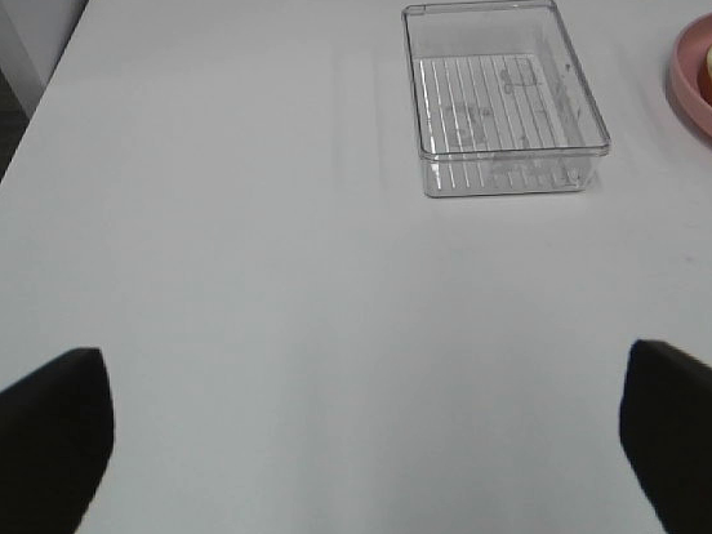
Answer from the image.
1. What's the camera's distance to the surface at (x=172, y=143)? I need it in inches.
20.4 in
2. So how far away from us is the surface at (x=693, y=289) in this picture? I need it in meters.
0.421 m
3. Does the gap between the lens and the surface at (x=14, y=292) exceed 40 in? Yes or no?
no
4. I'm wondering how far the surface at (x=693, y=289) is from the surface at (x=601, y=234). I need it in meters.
0.068 m
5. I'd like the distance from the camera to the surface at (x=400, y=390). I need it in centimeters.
38.5 cm
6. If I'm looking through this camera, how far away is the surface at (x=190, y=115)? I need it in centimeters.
53.8 cm
